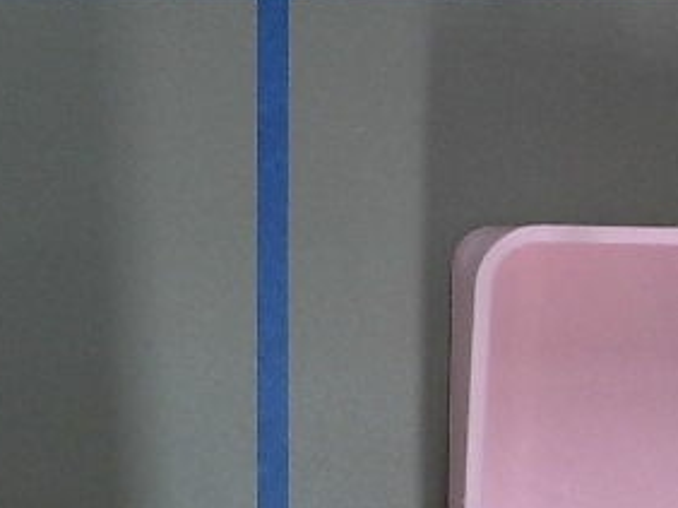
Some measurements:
Find the depth of the surface at (268, 116). Answer in a sentence.
Measured from the camera, the surface at (268, 116) is 0.354m away.

Find the depth of the surface at (263, 61). Answer in a sentence.
Measured from the camera, the surface at (263, 61) is 0.352m away.

Find the depth of the surface at (623, 203). Answer in a sentence.
Measured from the camera, the surface at (623, 203) is 0.360m away.

Find the depth of the surface at (626, 345). Answer in a sentence.
Measured from the camera, the surface at (626, 345) is 0.364m away.

Find the depth of the surface at (568, 427). Answer in a sentence.
Measured from the camera, the surface at (568, 427) is 0.367m away.

Find the depth of the surface at (563, 480). Answer in a sentence.
Measured from the camera, the surface at (563, 480) is 0.369m away.

I want to know how far the surface at (443, 251) is from the camera. Answer in a sentence.
The photo places the surface at (443, 251) at a depth of 0.360m.

Can you measure the surface at (568, 427) to the surface at (623, 203)? Answer in a sentence.
The vector from the surface at (568, 427) to the surface at (623, 203) has a length of 0.074m.

